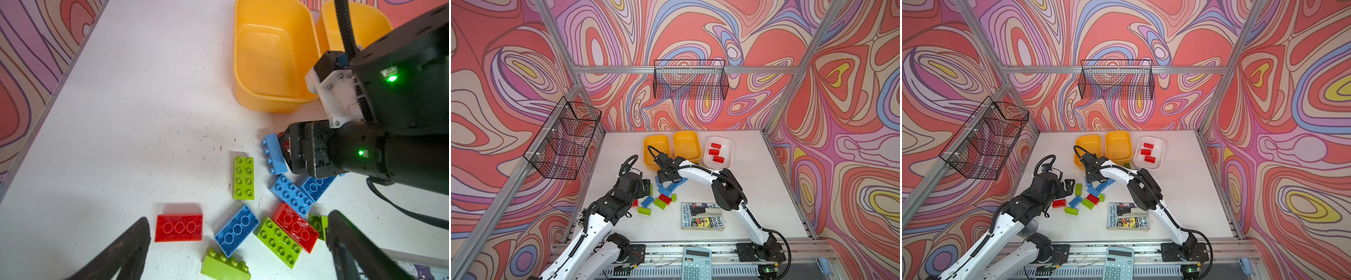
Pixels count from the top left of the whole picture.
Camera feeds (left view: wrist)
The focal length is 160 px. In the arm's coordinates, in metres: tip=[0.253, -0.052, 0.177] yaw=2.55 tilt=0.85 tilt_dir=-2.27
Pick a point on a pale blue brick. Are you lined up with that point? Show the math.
Pale blue brick: at (274, 154)
Where the gripper would land if it went straight down: (210, 213)
Error right in the picture ≈ 0.104 m
Error up in the picture ≈ 0.086 m
Picture right, in the arm's axes = (cos(yaw), sin(yaw)) = (cos(2.55), sin(2.55)) = (-0.830, 0.558)
Picture up, in the arm's axes = (-sin(yaw), cos(yaw)) = (-0.558, -0.830)
Move = error right × picture right + error up × picture up = 0.104 × (-0.830, 0.558) + 0.086 × (-0.558, -0.830) = (-0.134, -0.013) m
New position = tip + move = (0.253, -0.052) + (-0.134, -0.013) = (0.119, -0.065) m
Distance to move = √((-0.134)² + (-0.013)²) = 0.135 m
Lined up (within 0.02 m)? 0.135 ≥ 0.02, so no
